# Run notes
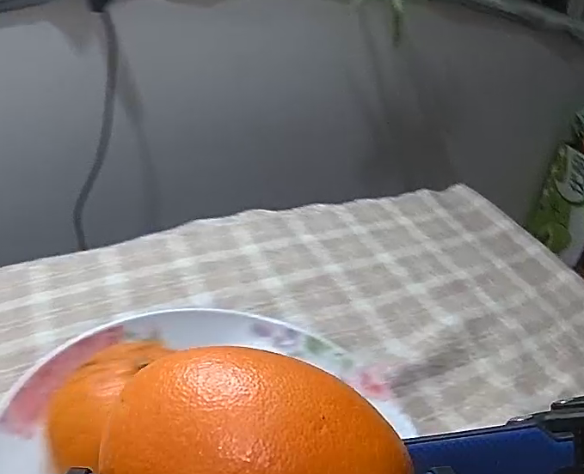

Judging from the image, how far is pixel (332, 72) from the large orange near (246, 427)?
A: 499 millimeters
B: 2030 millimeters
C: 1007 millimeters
A

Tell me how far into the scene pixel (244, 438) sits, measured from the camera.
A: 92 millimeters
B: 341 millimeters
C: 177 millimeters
A

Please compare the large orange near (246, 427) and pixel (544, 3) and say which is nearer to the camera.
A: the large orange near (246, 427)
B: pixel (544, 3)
A

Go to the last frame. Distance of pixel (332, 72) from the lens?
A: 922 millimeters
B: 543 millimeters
B

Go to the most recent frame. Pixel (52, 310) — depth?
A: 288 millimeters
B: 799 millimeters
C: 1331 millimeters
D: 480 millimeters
A

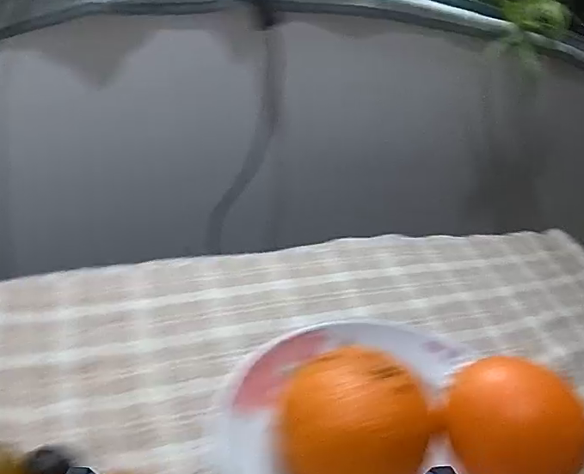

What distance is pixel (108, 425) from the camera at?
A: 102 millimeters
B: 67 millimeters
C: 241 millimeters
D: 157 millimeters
C

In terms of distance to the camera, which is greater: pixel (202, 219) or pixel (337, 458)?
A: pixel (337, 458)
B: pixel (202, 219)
B

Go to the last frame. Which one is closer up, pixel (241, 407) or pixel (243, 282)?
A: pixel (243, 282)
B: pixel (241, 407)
B

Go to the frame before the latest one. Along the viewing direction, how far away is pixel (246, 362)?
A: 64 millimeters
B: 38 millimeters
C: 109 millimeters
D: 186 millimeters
C

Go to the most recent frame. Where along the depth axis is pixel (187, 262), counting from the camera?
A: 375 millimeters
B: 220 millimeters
A

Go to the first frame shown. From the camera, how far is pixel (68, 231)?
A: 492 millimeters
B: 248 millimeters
A

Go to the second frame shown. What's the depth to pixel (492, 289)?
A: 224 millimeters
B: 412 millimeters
B

